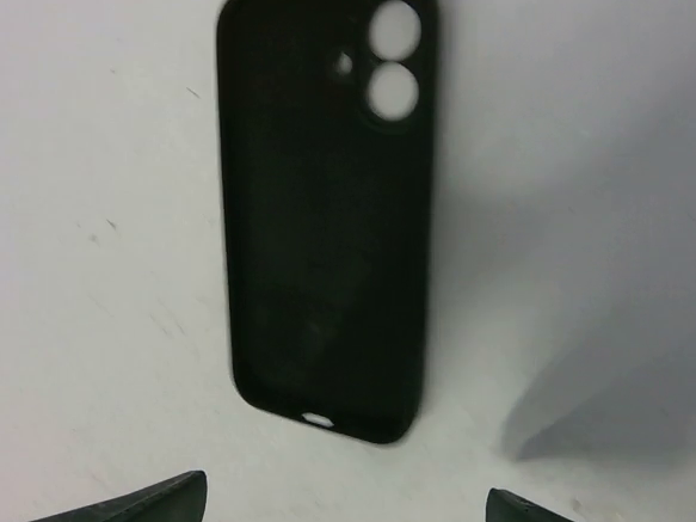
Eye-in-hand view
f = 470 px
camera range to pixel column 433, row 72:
0.122 m
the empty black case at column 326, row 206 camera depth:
0.147 m
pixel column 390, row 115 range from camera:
0.132 m
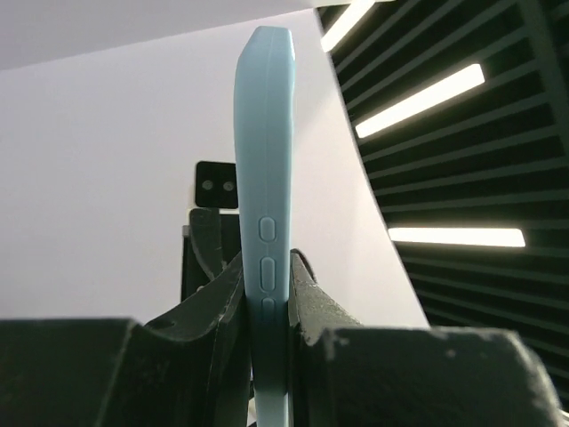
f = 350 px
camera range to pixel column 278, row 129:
0.072 m
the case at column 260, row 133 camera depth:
0.072 m
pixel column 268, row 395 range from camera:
0.108 m
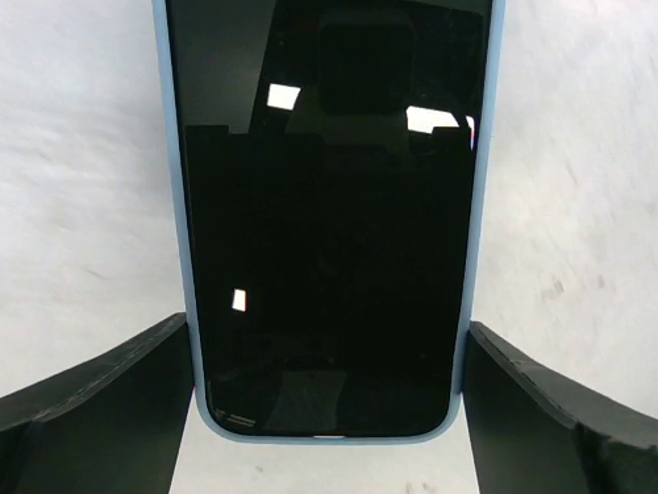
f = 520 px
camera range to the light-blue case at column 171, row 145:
0.115 m
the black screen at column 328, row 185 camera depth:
0.117 m
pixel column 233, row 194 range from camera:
0.118 m
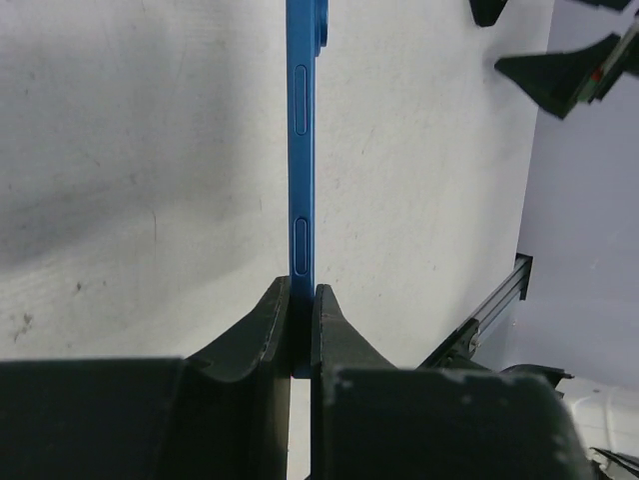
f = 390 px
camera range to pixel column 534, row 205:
0.659 m
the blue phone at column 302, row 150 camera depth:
0.116 m
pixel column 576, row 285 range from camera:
0.663 m
